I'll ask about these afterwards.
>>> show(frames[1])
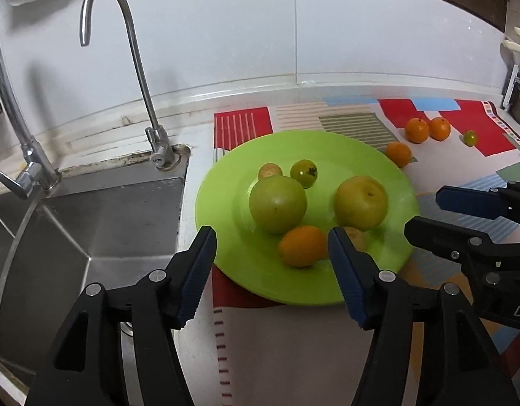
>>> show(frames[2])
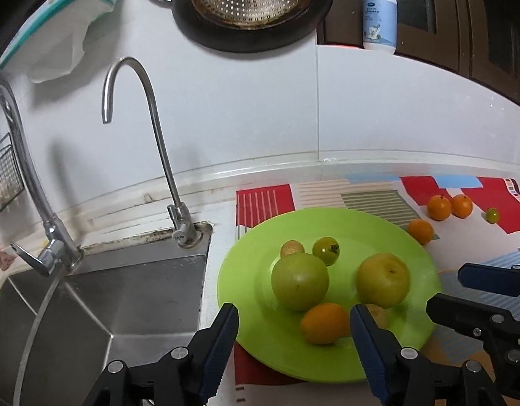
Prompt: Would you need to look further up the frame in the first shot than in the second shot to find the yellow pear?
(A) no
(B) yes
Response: B

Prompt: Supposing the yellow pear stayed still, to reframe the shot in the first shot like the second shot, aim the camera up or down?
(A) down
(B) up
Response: B

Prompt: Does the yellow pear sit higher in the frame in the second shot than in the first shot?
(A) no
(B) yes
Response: A

